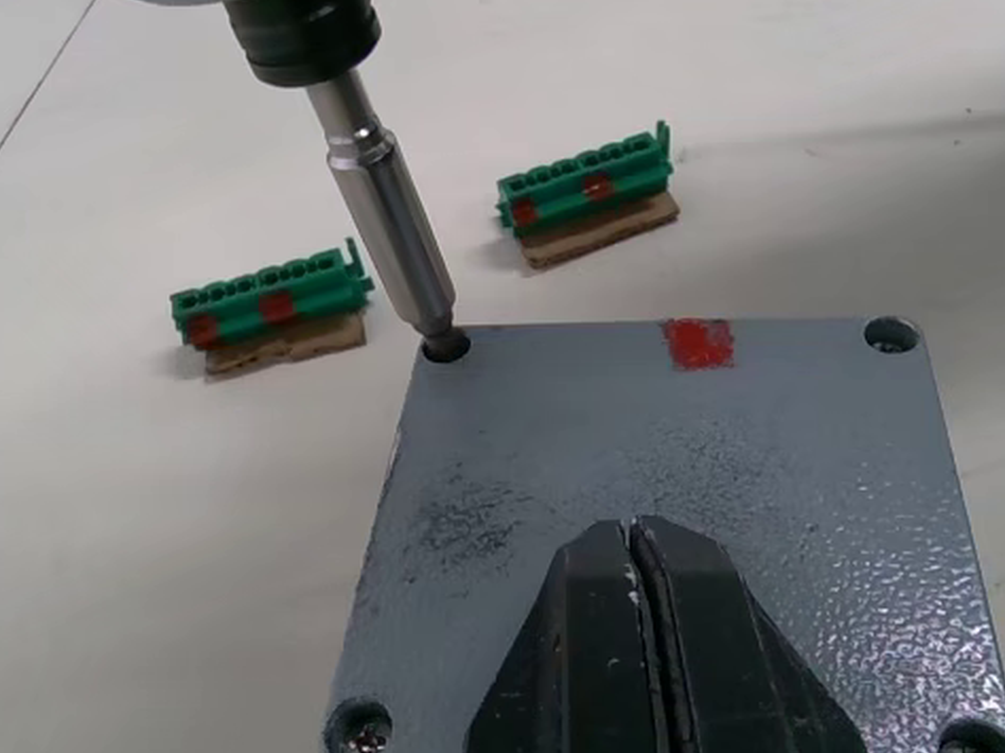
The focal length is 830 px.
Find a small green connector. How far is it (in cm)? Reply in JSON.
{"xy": [223, 312], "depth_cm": 20.1}
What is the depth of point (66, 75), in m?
0.302
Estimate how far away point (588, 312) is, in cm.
20.7
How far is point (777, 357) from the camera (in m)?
0.126
